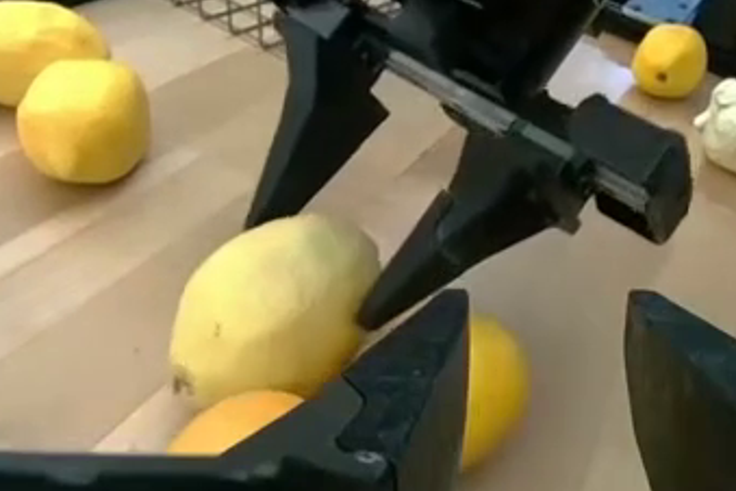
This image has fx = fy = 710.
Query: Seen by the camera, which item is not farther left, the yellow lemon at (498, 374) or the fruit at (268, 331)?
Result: the yellow lemon
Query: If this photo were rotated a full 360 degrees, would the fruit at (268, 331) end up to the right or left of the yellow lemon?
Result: left
